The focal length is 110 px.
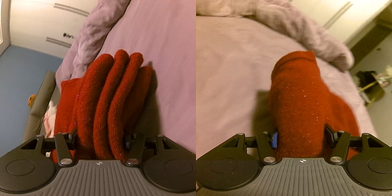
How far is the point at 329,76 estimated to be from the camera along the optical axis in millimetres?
606

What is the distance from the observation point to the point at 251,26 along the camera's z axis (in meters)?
0.49

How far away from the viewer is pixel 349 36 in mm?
1629

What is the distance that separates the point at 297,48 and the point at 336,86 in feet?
1.02

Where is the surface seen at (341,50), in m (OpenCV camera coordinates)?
(0.317, -0.328, 0.682)

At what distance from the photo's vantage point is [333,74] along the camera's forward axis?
67.2 centimetres

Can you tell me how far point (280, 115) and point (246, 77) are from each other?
0.646ft

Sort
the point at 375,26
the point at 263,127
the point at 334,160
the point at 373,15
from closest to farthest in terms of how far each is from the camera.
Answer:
the point at 334,160 → the point at 263,127 → the point at 373,15 → the point at 375,26

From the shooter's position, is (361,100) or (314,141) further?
(361,100)

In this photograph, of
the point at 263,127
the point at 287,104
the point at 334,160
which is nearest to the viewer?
the point at 334,160

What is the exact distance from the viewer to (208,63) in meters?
0.22

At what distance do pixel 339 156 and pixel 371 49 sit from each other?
3383mm

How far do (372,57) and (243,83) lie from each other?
305.6cm

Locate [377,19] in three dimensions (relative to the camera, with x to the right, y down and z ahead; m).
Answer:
(2.605, -2.575, 2.215)

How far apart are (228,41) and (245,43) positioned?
69 mm

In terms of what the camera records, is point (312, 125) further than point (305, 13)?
No

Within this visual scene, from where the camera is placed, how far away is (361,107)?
2.098 feet

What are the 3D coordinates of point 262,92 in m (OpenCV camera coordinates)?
(-0.078, -0.013, 0.273)

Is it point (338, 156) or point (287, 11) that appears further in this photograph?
point (287, 11)

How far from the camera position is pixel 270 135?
103 mm

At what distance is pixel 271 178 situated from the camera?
0.150 ft

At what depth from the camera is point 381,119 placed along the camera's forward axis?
5.034ft

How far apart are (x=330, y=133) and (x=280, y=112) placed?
2.33 inches
